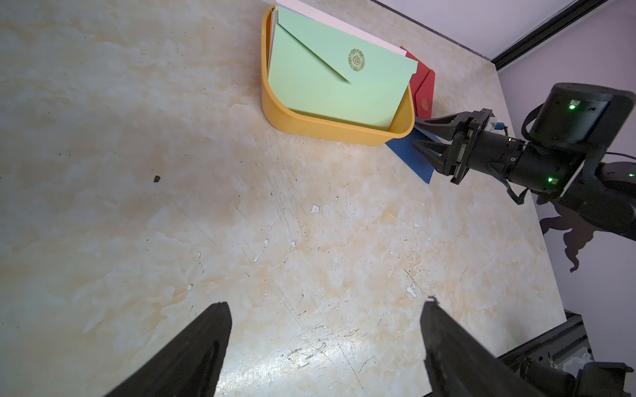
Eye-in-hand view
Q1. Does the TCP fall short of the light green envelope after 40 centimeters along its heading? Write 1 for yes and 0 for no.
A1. 0

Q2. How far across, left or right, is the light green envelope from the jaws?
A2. Compared with the fingertips, the light green envelope sits off to the side by 2.0 centimeters to the right.

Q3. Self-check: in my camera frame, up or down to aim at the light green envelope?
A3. For pointing at the light green envelope, the required shift in the wrist image is up.

